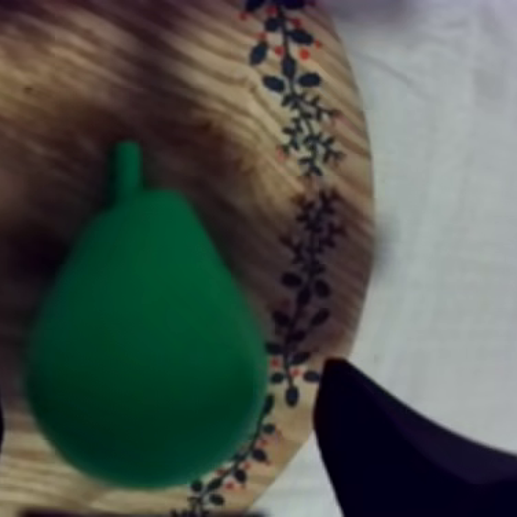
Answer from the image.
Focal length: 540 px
Input: Suppose the pear gets bumped leftward in the photo. Does that move it toward the centre?
A: yes
B: no
Output: B
Input: The pear lands on which side, left or right, if the image is flipped side-to-side?
A: right
B: left
Output: A
